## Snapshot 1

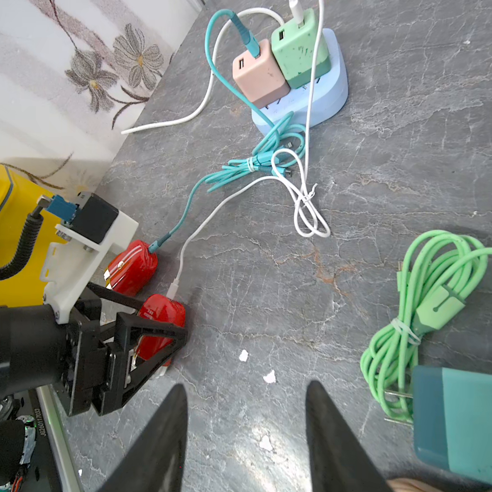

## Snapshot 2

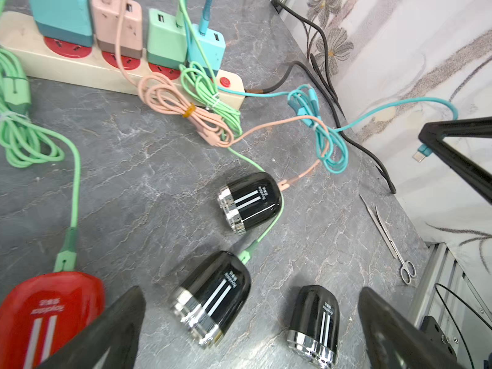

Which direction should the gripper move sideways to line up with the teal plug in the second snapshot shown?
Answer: Left
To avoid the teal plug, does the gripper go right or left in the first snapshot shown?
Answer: Left
